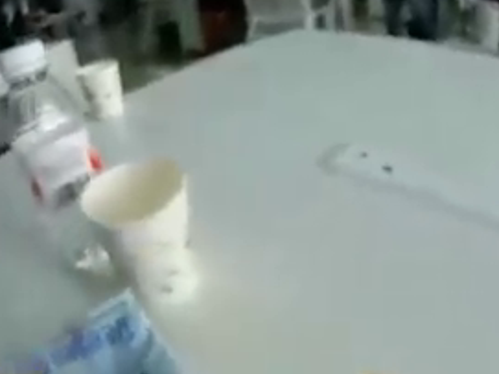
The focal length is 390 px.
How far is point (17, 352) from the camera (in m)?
0.242
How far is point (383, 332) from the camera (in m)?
0.203
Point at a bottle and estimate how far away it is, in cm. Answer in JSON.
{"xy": [54, 148], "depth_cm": 24.3}
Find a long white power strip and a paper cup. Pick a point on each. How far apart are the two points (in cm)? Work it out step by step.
Long white power strip: at (369, 166), depth ~ 34.6 cm
Paper cup: at (135, 203), depth ~ 25.2 cm
Gap in the image plane ~ 20.8 cm
Depth gap = 34.6 - 25.2 = 9.4 cm
Total distance = sqrt(gap in the image plane**2 + depth gap**2) = sqrt(20.8**2 + 9.4**2) = 22.8 cm
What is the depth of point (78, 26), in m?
4.092
